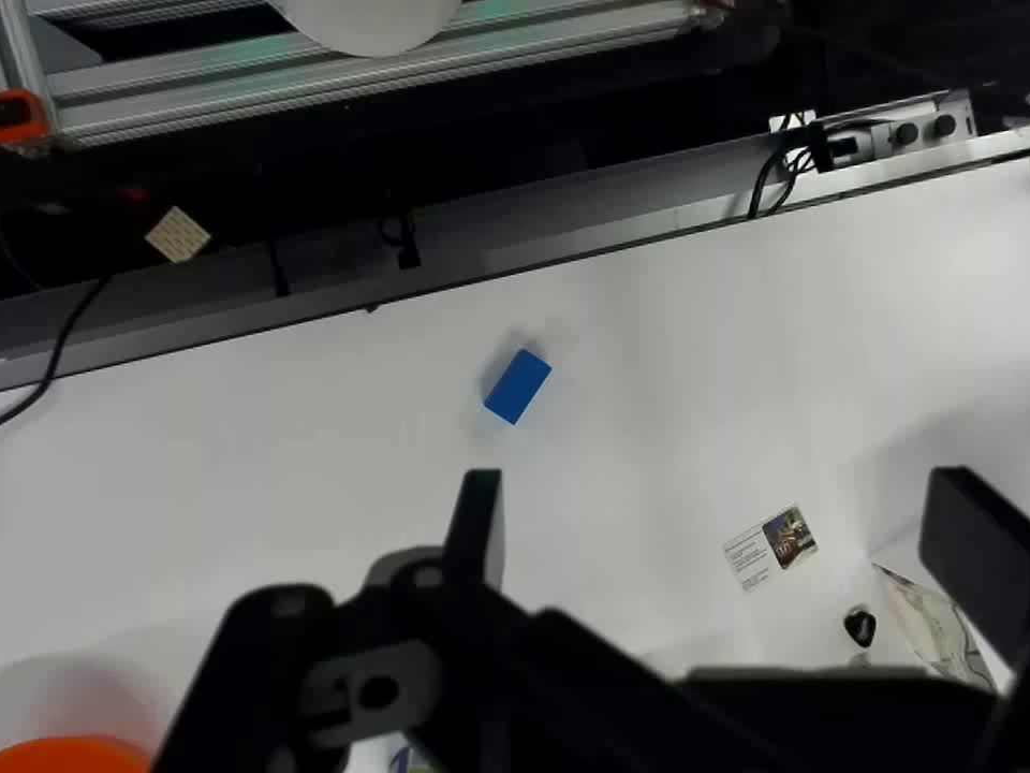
The card located at 774,545 — how long is it?
a) 16.8 cm
b) 33.7 cm
c) 67.7 cm
d) 8.3 cm

d)

